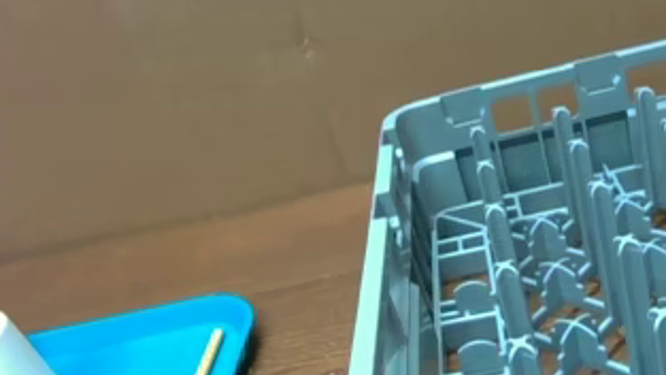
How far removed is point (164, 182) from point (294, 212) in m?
0.134

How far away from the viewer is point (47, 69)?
2.146 feet

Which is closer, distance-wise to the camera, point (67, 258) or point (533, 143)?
point (533, 143)

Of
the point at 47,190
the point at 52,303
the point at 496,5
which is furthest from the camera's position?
the point at 47,190

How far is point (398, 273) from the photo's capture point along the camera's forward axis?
327mm

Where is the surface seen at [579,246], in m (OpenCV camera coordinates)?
(0.159, 0.038, 0.428)

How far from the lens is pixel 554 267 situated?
38.4cm

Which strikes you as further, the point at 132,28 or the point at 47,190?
the point at 47,190

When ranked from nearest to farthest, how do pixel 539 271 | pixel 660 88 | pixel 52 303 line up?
pixel 539 271 < pixel 660 88 < pixel 52 303

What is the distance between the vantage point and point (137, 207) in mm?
707

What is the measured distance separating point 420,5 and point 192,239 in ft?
0.987

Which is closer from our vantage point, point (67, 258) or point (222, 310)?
point (222, 310)

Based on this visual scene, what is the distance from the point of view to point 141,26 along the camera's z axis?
0.621 m

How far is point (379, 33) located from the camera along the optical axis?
23.18 inches

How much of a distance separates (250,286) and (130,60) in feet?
0.780

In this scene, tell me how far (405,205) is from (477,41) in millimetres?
226

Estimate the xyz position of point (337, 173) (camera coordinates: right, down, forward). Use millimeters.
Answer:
(6, -13, 655)

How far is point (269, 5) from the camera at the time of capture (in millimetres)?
593

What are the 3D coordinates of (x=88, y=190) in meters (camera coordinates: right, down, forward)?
(-0.234, 0.003, 0.706)

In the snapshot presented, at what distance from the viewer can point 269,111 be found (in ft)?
2.095

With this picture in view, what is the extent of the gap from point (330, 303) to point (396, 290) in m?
0.180

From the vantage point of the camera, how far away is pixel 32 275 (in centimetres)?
71.0

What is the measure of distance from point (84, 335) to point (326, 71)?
0.287 metres
